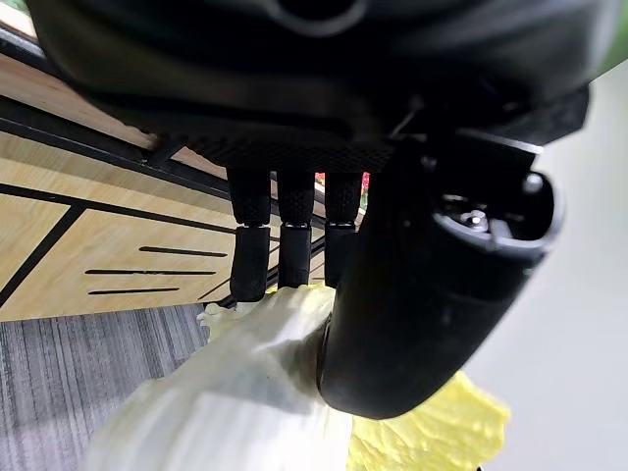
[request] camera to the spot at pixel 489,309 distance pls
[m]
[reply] around 0.053 m
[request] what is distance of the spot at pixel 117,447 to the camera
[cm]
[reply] around 8.9 cm
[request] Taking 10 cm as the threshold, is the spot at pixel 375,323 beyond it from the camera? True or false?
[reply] false
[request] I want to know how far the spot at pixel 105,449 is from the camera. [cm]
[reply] around 9.0 cm
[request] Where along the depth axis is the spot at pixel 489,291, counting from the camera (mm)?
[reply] around 50 mm
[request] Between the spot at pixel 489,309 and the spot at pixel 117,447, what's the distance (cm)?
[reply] around 11.0 cm
